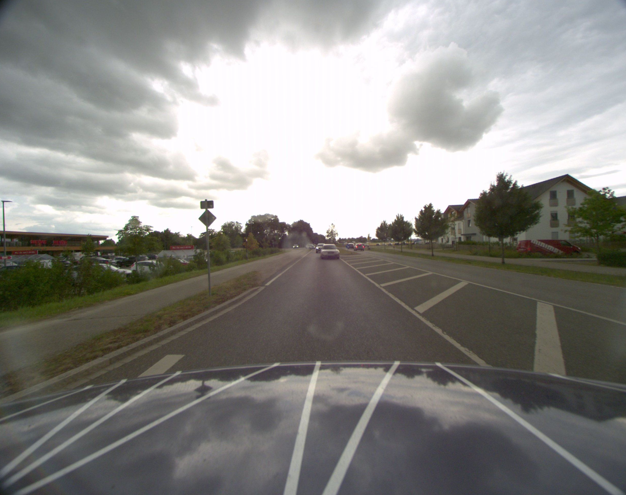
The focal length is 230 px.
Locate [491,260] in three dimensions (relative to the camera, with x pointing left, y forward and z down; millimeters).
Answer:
(-17589, 22405, 1309)

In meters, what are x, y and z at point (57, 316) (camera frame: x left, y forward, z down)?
(7.04, 6.65, 1.92)

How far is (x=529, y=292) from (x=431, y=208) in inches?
927

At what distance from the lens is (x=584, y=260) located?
64.7ft

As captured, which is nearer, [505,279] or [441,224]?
[505,279]

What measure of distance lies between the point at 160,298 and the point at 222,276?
5.42m

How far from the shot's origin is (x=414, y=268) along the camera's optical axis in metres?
13.9

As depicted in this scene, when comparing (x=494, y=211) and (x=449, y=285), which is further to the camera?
(x=494, y=211)

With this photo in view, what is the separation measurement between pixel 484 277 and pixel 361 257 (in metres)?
15.0

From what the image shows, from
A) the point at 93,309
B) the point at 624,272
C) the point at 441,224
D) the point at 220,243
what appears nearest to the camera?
the point at 93,309

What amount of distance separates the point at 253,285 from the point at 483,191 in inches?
742

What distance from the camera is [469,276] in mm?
10718

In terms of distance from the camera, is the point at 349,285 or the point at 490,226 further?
the point at 490,226

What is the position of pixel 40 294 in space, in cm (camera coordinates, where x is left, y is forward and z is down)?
(991, 875, 172)

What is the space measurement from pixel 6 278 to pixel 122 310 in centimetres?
655

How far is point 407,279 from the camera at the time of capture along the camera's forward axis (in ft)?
33.0

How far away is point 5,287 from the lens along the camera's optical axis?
26.9 ft

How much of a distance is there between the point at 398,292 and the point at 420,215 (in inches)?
1005

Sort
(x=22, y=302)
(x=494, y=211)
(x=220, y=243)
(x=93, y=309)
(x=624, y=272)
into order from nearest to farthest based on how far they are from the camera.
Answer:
(x=93, y=309), (x=22, y=302), (x=624, y=272), (x=494, y=211), (x=220, y=243)

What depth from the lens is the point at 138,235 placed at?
51.9ft

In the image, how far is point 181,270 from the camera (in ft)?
61.6

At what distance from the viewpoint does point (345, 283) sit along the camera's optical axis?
30.5 feet

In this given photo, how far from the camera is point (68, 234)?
225ft
